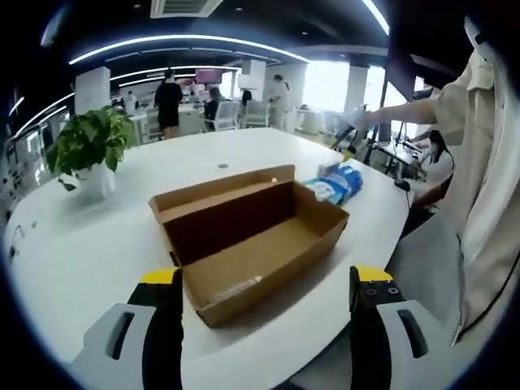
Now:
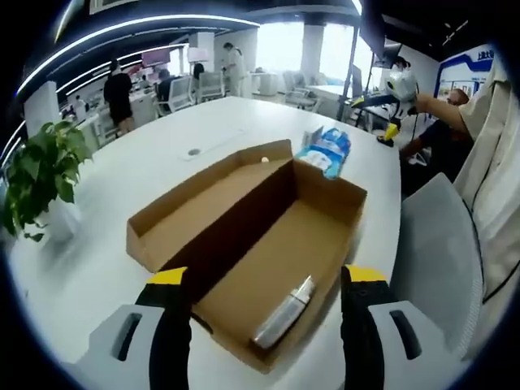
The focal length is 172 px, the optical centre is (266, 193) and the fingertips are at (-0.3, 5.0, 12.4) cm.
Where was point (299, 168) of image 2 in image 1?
[297, 189]
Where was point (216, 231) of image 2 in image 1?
[213, 214]
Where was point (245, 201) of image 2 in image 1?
[240, 201]
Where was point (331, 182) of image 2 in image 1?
[319, 203]
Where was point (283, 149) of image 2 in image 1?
[289, 172]
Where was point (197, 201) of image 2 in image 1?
[210, 199]
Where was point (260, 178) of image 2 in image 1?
[259, 188]
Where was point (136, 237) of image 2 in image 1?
[156, 209]
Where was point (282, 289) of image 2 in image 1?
[249, 274]
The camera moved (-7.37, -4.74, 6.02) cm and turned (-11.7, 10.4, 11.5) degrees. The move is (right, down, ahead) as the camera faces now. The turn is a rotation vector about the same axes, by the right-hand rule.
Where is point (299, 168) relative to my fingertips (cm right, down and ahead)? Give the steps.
Same point in image 1: (297, 189)
Lens distortion: small
With the camera's turn undone = (297, 189) rotated by (11.7, -10.4, -11.5) degrees = (261, 151)
Parallax in x = 261 - 299 = -38 px
Pixels from centre = 261 - 266 = -5 px
Depth = (focal length × move right - pixels from centre × move ahead) / parallax = (172 × (-7.37) - (-5) × 6.02) / (-38) = (-1267.64 - (-30.1)) / (-38) = -1237.54 / (-38) = 32.6 cm
Right of the camera ≈ 6.4 cm
Down from the camera ≈ -4.8 cm
Offset = (right, down, depth) - fingertips = (6.4, -4.8, 32.6) - (-0.3, 5.0, 12.4) = (6.7, -9.8, 20.2) cm
Between the fingers? no
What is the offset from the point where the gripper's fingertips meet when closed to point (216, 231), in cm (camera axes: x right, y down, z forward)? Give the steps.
Same point in image 1: (213, 214)
Lens distortion: small
With the camera's turn undone = (213, 214) rotated by (11.7, -10.4, -11.5) degrees = (179, 193)
Parallax in y = 193 - 231 = -38 px
Pixels from centre = 193 - 193 = 0 px
Depth = (focal length × move down - pixels from centre × move ahead) / parallax = (172 × (-4.74) - 0 × 6.02) / (-38) = (-815.28 - 0) / (-38) = -815.28 / (-38) = 21.5 cm
Right of the camera ≈ -6.5 cm
Down from the camera ≈ 5.0 cm
Offset = (right, down, depth) - fingertips = (-6.5, 5.0, 21.5) - (-0.3, 5.0, 12.4) = (-6.2, 0.0, 9.1) cm
Between the fingers? no
